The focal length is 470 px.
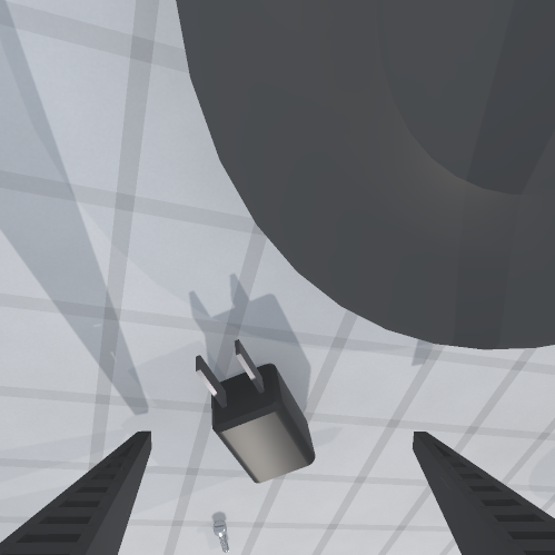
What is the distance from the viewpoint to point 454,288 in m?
0.130

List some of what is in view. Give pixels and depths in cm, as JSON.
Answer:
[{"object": "bolt", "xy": [220, 531], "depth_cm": 19.9}, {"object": "plug", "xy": [258, 419], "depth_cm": 14.1}]

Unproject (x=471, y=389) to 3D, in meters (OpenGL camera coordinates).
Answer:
(0.073, -0.042, -0.179)

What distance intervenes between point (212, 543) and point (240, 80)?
0.201m

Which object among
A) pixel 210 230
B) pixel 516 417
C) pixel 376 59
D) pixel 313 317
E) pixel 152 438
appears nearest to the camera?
pixel 376 59

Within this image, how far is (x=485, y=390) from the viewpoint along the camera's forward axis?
0.591 feet

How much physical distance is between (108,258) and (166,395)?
55 mm

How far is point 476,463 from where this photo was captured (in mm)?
206

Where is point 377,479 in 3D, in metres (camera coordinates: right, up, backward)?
(0.043, -0.087, -0.203)

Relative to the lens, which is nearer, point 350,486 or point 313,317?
point 313,317

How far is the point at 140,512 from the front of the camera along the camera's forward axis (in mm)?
192

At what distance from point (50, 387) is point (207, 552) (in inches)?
4.74

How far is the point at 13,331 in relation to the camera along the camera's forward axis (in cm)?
13.6

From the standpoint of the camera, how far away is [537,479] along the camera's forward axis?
221mm

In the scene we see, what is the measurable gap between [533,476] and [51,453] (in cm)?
20.7

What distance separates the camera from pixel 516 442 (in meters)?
0.202

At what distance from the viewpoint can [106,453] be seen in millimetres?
170
